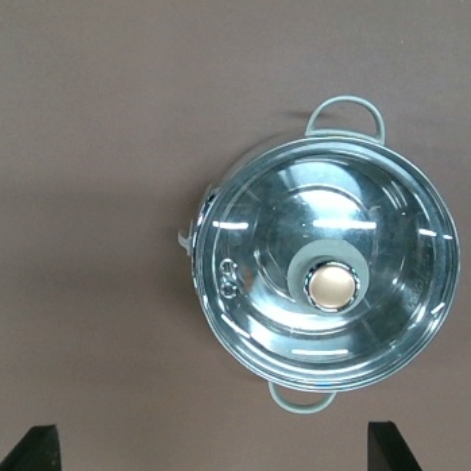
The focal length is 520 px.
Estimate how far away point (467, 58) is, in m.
0.565
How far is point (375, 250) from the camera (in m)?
0.550
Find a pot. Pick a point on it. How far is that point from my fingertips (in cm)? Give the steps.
Where the fingertips would meet: at (214, 432), depth ≈ 16.4 cm
Pot: at (323, 266), depth ≈ 42.4 cm
Forward = object depth - fingertip depth = 42.4 - 16.4 = 26.0 cm
Right of the fingertips ≈ 7.1 cm
Down from the fingertips ≈ -4.0 cm
Distance = √(forward² + right² + down²) = √(26.0² + 7.1² + (-4.0)²) = 27.2 cm
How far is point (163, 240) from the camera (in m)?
0.618
